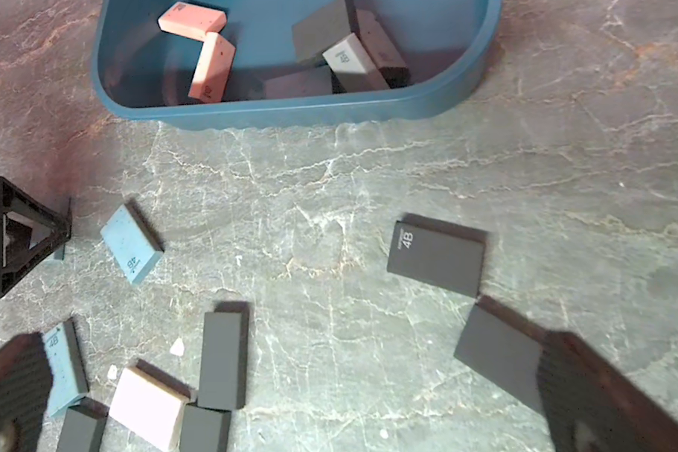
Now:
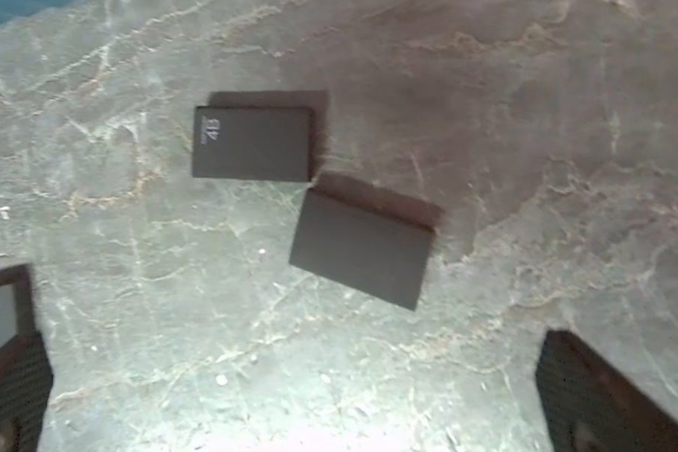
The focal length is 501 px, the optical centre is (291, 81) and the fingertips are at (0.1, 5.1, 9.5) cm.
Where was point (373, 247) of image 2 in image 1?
[523, 362]
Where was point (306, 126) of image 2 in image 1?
[480, 256]
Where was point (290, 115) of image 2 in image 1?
[469, 244]
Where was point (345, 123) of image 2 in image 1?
[508, 261]
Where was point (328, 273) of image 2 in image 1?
[485, 374]
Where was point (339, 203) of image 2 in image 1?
[499, 321]
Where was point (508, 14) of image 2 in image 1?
[652, 211]
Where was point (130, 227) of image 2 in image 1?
[329, 296]
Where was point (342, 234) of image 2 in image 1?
[500, 346]
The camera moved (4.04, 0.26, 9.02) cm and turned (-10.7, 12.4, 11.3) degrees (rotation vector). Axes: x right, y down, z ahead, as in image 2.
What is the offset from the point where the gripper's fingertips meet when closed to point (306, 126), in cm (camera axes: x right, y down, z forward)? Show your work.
Same point in image 1: (480, 256)
Lens distortion: small
Without the rotation = (480, 256) rotated by (10.7, -12.4, -11.3) degrees = (378, 124)
Disparity in x = 378 - 306 = 72 px
Pixels from centre = 378 - 291 = 87 px
Depth = (focal length * move right - pixels from centre * move ahead) / disparity = (501 * 4.04 - 87 * 9.02) / 72 = (2024.04 - 784.74) / 72 = 1239.3 / 72 = 17.2 cm
Right of the camera = (x - centre x) * depth / focal length = (306 - 291) * 17.2 / 501 = 0.5 cm
Down from the camera = (y - centre y) * depth / focal length = (126 - 81) * 17.2 / 501 = 1.5 cm
From the fingertips = (right, down, depth) - fingertips = (0.5, 1.5, 17.2) - (0.1, 5.1, 9.5) = (0.4, -3.6, 7.7) cm
Between the fingers? no
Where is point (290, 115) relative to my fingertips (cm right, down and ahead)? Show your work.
Same point in image 1: (469, 244)
Lens distortion: small
Without the rotation = (469, 244) rotated by (10.7, -12.4, -11.3) degrees = (367, 116)
Disparity in x = 367 - 290 = 77 px
Pixels from centre = 367 - 291 = 76 px
Depth = (focal length * move right - pixels from centre * move ahead) / disparity = (501 * 4.04 - 76 * 9.02) / 77 = (2024.04 - 685.52) / 77 = 1338.52 / 77 = 17.4 cm
Right of the camera = (x - centre x) * depth / focal length = (290 - 291) * 17.4 / 501 = 0.0 cm
Down from the camera = (y - centre y) * depth / focal length = (115 - 81) * 17.4 / 501 = 1.2 cm
From the fingertips = (right, down, depth) - fingertips = (0.0, 1.2, 17.4) - (0.1, 5.1, 9.5) = (-0.1, -3.9, 7.9) cm
Between the fingers? no
